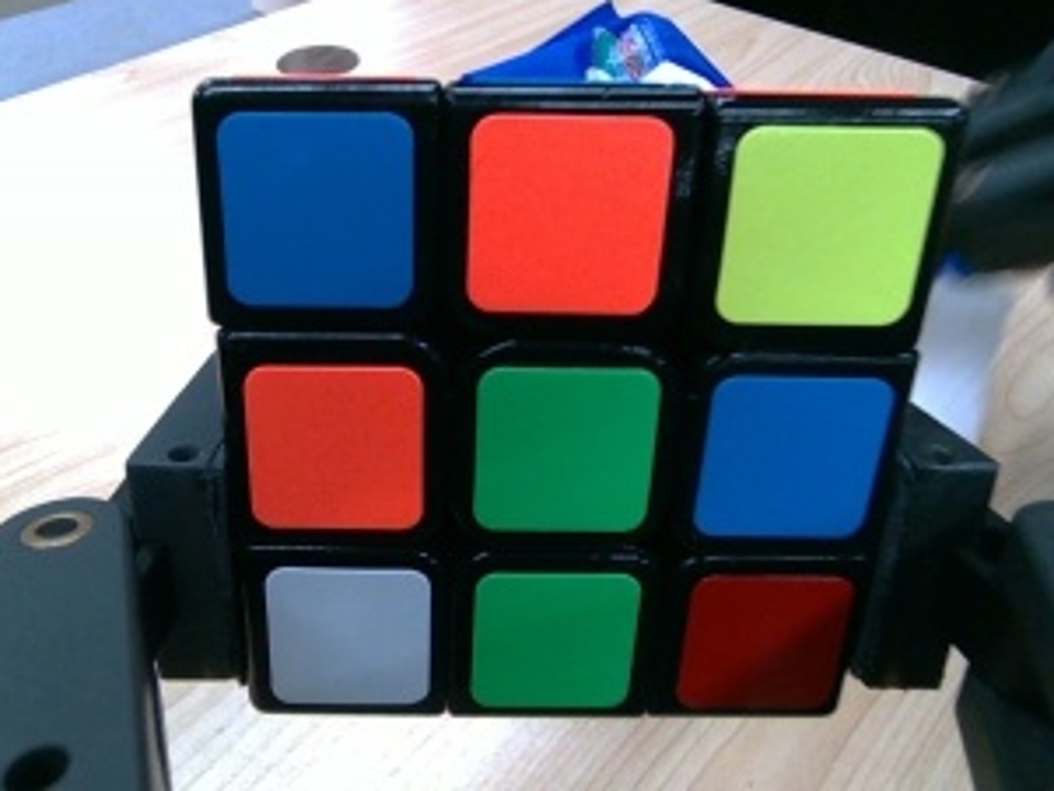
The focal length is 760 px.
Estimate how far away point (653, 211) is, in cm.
6.3
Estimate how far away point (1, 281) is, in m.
0.305
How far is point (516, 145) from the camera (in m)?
0.062
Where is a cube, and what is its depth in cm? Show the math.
Position in the image: (572, 393)
Opposite edges: (477, 449), (653, 449)
Size in the image = 653 - 477 = 176 px
True size: about 1.6 cm
Distance from the camera = focal length * true size / size in the image = 760 * 1.6 / 176 = 6.9 cm
